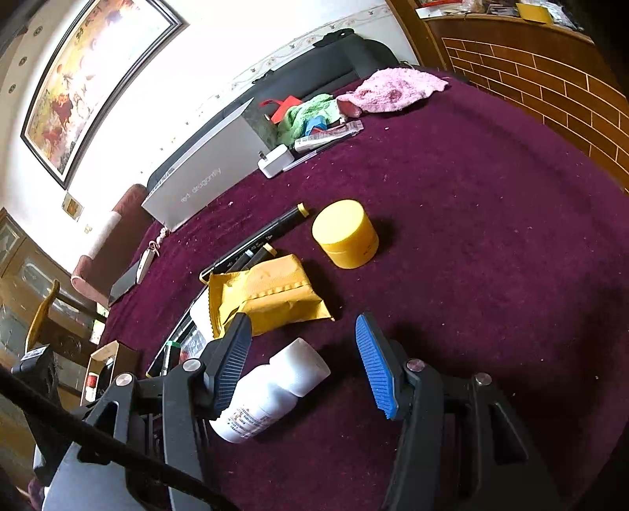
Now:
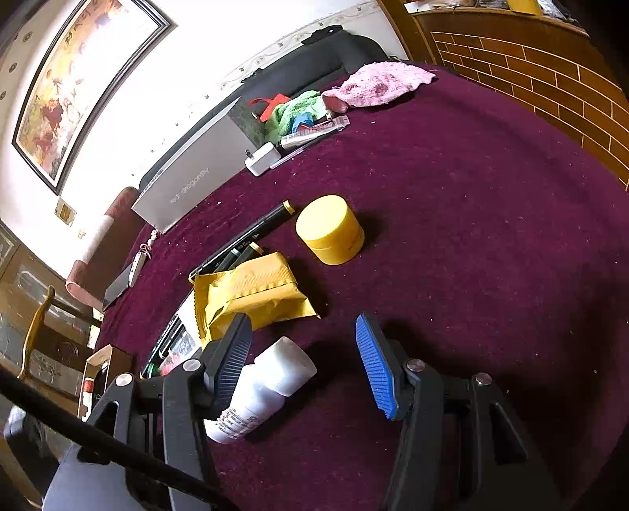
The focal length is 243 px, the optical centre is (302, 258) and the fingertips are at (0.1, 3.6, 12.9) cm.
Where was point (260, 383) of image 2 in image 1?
[274, 383]
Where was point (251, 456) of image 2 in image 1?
[260, 456]
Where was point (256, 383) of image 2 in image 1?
[270, 384]
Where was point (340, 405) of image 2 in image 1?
[352, 405]
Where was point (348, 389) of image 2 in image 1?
[360, 390]
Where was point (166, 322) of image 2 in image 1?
[176, 320]
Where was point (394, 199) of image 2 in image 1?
[408, 206]
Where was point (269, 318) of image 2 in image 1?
[284, 320]
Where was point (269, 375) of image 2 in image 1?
[283, 376]
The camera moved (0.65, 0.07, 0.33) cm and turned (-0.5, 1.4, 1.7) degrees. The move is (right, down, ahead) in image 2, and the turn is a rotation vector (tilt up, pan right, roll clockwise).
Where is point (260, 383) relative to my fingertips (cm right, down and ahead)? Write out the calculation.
Same point in image 1: (274, 383)
Lens distortion: too large to triangulate
Depth ≈ 11.2 cm
Right of the camera ≈ -2.1 cm
Down from the camera ≈ 6.5 cm
Offset = (right, down, depth) − fingertips = (-2.1, 6.5, 11.2) − (0.1, 3.6, 12.9) = (-2.2, 2.9, -1.7) cm
Is that point where the fingertips would close? no
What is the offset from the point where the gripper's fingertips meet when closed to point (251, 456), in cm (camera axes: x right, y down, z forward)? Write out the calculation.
Same point in image 1: (260, 456)
Lens distortion: too large to triangulate
Depth ≈ 11.3 cm
Right of the camera ≈ -3.2 cm
Down from the camera ≈ 12.7 cm
Offset = (right, down, depth) − fingertips = (-3.2, 12.7, 11.3) − (0.1, 3.6, 12.9) = (-3.3, 9.1, -1.6) cm
Is that point where the fingertips would close? no
